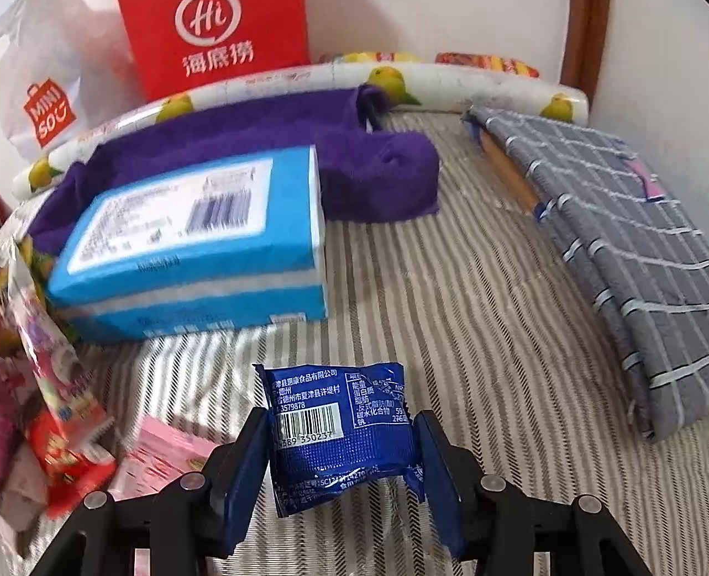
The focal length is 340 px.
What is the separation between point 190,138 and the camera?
13.33 inches

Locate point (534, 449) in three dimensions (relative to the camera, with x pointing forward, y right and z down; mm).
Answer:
(128, 84, 71)

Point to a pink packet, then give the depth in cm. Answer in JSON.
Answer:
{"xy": [159, 451], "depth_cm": 11.6}

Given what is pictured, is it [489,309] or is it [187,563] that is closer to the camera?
[187,563]

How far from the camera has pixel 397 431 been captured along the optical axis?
99 millimetres

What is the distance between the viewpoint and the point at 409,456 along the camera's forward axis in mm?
95

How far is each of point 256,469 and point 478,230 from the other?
0.21 m

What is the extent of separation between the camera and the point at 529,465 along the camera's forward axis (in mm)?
123

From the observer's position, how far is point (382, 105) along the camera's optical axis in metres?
0.35

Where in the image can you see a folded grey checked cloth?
[640,264]

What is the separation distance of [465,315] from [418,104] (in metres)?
0.31

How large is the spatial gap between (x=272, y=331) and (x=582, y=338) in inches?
6.95

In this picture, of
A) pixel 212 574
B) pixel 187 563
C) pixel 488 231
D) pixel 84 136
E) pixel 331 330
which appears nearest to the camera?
pixel 187 563

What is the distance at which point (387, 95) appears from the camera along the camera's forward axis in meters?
0.35

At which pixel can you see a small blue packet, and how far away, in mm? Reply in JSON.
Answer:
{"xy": [336, 435], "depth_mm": 97}

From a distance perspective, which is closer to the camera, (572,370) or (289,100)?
(572,370)

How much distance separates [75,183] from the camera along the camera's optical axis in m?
0.27

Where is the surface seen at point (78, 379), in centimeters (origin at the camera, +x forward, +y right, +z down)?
(12.5, -13.8, 4.1)

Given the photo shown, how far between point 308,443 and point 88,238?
0.17m

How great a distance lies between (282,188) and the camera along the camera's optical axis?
15.8 cm
